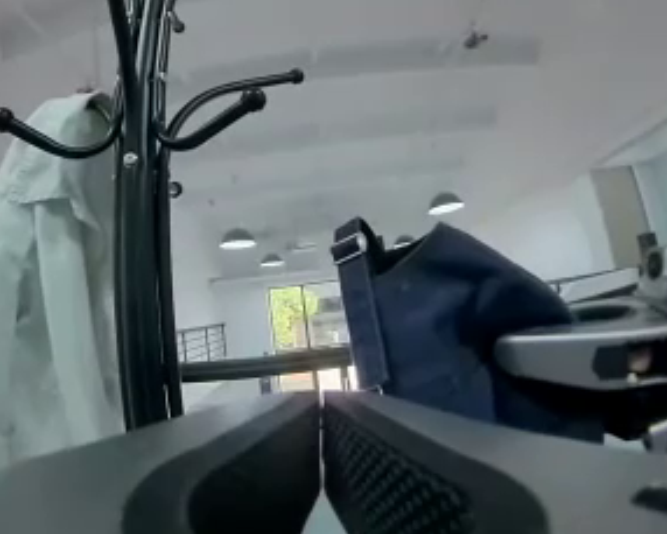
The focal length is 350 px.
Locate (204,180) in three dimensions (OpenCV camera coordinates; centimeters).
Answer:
(-185.5, -121.0, 471.8)

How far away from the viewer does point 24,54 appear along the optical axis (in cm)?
202.3

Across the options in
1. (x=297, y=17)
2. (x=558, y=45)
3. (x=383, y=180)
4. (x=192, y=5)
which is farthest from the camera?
(x=383, y=180)

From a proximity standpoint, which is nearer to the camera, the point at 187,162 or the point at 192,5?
the point at 192,5

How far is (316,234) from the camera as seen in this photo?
5635 millimetres

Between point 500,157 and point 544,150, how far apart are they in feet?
2.072

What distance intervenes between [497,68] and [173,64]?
3.355 m

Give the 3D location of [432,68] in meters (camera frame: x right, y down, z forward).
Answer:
(1.057, -2.025, 3.225)

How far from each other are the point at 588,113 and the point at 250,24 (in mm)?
4196

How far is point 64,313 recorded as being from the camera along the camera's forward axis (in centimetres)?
29.0

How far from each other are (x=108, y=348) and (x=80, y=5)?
9.834ft

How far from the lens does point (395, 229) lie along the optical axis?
557.9 cm

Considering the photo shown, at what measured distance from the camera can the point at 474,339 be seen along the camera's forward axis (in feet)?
0.643

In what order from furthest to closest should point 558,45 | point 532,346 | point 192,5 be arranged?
point 558,45
point 192,5
point 532,346

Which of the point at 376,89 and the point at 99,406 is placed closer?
the point at 99,406

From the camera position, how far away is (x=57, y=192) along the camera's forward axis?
29.0cm

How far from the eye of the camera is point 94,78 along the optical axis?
8.401 ft

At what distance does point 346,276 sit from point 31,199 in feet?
1.078

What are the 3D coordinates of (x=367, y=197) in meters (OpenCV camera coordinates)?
(0.518, -1.050, 5.223)

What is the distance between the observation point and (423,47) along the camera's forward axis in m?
2.984

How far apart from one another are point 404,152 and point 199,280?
3803 mm

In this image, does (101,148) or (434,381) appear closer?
(434,381)

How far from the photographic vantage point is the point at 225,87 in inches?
14.06
